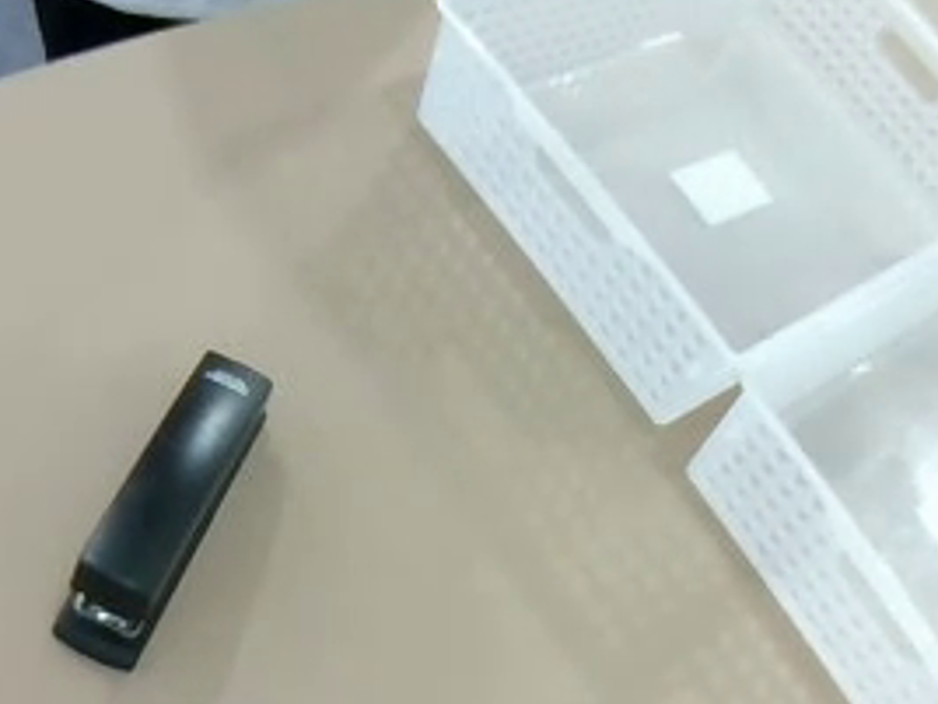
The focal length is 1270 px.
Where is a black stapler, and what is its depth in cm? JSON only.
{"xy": [127, 576], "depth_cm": 40.3}
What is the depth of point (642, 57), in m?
0.655
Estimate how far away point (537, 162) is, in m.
0.526
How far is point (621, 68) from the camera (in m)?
0.646
